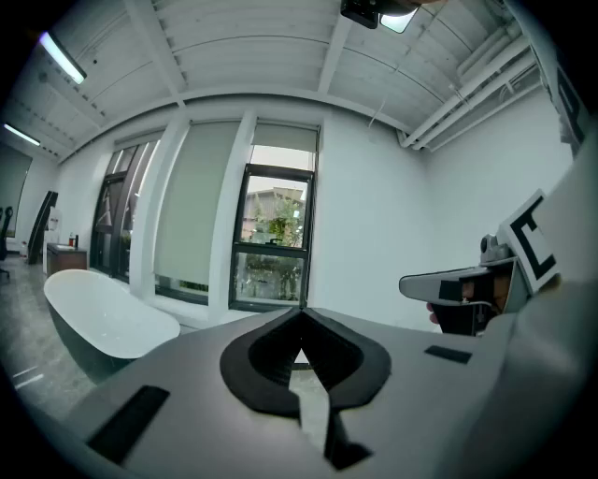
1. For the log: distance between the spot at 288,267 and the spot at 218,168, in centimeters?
129 cm
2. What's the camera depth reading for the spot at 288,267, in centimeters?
151 cm
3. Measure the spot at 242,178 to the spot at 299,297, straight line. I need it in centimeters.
143 cm
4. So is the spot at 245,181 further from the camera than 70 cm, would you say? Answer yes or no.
yes
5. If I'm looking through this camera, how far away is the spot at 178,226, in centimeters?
117 cm
